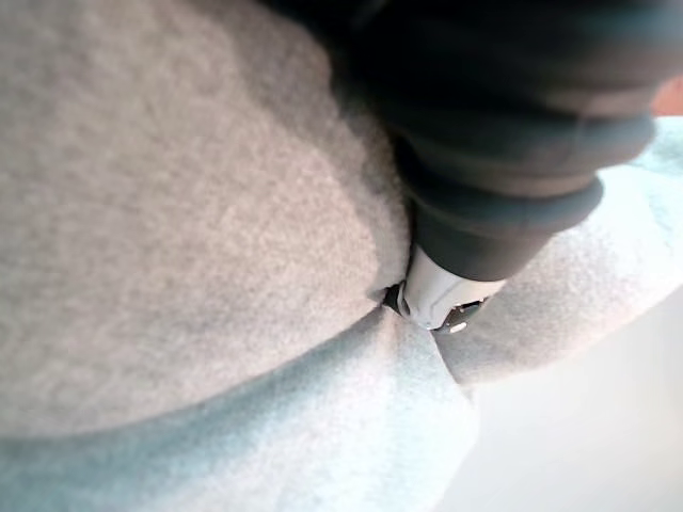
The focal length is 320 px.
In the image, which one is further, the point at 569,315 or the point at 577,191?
the point at 569,315

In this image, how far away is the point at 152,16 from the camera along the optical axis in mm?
39

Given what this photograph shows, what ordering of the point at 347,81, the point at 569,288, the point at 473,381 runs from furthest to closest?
the point at 473,381, the point at 569,288, the point at 347,81

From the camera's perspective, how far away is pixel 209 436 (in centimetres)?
6.4

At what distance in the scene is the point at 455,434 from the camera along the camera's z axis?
118 millimetres

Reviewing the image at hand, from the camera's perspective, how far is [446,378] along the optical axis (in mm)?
117

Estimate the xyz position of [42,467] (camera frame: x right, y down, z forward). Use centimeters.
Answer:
(-4.8, 3.2, 4.9)

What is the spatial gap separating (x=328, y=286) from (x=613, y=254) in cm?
8.3

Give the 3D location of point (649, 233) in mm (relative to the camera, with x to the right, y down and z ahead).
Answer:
(89, -9, 95)

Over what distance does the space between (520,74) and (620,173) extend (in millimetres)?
84

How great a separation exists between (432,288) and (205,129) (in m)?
0.054

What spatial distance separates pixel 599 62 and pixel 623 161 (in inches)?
0.87

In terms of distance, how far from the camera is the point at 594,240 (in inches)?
3.52

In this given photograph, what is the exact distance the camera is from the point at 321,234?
0.064 meters

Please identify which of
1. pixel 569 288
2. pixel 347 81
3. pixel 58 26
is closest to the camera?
pixel 58 26

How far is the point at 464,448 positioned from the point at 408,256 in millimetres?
94

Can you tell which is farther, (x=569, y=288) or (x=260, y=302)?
(x=569, y=288)

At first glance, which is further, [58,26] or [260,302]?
[260,302]

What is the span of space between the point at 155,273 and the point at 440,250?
52 millimetres

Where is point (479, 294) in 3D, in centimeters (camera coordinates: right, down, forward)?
(3.0, 0.7, 7.3)

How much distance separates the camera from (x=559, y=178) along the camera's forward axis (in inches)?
2.15

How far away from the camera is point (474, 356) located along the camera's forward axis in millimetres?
119

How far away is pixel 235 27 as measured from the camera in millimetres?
45
